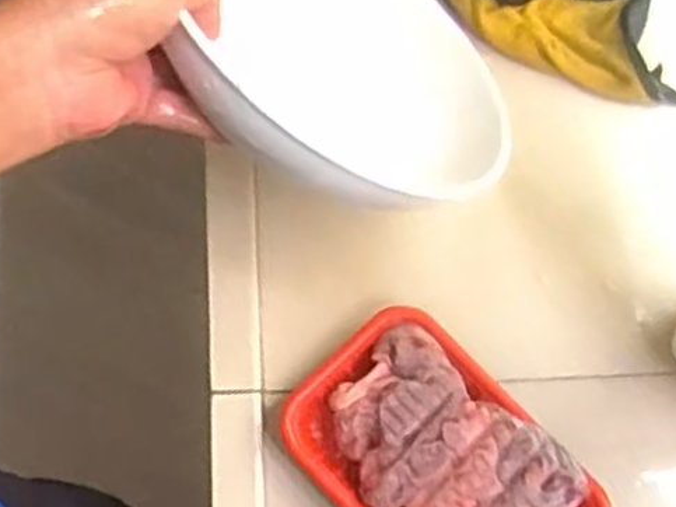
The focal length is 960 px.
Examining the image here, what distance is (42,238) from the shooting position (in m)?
1.405

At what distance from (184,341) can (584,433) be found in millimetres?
932

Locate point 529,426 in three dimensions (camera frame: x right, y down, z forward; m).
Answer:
(0.105, 0.094, 0.521)

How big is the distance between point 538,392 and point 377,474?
11.5 centimetres

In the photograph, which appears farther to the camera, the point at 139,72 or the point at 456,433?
the point at 456,433

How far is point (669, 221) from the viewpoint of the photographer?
1.957 ft

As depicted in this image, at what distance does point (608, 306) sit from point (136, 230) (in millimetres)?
939

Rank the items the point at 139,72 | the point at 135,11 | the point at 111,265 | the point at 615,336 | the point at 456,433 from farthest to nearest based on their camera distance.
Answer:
1. the point at 111,265
2. the point at 615,336
3. the point at 456,433
4. the point at 139,72
5. the point at 135,11

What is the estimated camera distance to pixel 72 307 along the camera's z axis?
141.6cm

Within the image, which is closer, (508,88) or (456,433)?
(456,433)

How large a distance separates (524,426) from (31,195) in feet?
3.422

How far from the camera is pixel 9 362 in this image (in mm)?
1415

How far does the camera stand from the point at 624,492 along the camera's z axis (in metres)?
0.551

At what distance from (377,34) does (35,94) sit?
22.2cm

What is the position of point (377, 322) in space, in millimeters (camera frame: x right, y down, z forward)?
(22, 40, 549)

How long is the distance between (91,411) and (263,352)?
0.917 meters

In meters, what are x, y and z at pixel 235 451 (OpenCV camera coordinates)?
(-0.059, 0.114, 0.549)

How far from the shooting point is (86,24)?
1.256 feet

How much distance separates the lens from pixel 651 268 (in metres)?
0.588

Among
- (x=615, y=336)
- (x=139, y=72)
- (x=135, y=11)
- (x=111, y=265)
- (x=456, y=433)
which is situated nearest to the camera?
(x=135, y=11)

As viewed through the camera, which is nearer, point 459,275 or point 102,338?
point 459,275

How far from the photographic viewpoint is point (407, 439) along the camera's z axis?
515 mm

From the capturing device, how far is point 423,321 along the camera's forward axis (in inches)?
21.50
